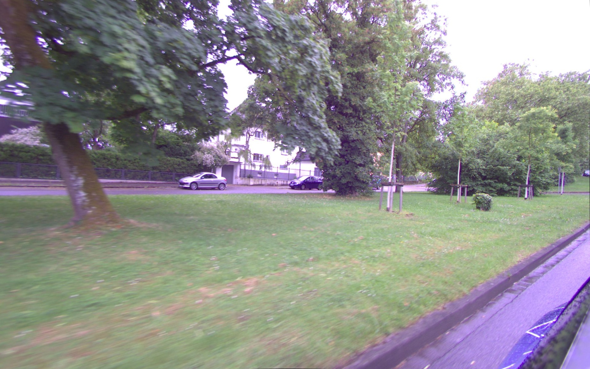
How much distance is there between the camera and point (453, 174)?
28837 mm

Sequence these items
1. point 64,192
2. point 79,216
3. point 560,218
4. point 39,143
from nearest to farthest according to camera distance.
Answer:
1. point 79,216
2. point 560,218
3. point 64,192
4. point 39,143

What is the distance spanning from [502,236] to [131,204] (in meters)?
10.7

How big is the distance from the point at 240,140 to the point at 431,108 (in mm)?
23988

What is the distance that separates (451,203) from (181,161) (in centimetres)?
2218

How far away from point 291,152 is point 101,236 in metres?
3.91

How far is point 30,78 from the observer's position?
179 inches

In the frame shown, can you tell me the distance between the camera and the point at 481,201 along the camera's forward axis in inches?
552

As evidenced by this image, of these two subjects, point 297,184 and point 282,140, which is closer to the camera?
point 282,140

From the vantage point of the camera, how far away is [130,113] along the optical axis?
7154mm

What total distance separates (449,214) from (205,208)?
8764 millimetres

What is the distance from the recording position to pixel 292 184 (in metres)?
32.2

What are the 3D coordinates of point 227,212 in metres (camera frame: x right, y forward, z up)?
(-2.03, 9.71, -0.96)

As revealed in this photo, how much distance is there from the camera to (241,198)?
1456 cm

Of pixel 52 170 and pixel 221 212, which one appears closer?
pixel 221 212

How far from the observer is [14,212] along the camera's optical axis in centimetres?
790

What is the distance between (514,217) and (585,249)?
13.7ft

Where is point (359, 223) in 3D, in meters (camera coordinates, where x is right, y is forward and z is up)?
(1.85, 8.27, -1.11)

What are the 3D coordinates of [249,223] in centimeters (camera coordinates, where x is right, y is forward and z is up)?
(-110, 800, -108)

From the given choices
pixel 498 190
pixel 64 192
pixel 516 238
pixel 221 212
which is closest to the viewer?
pixel 516 238

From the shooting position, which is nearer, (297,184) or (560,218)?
(560,218)

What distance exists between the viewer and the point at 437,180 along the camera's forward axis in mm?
30654

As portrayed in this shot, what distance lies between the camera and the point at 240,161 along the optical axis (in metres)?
39.3
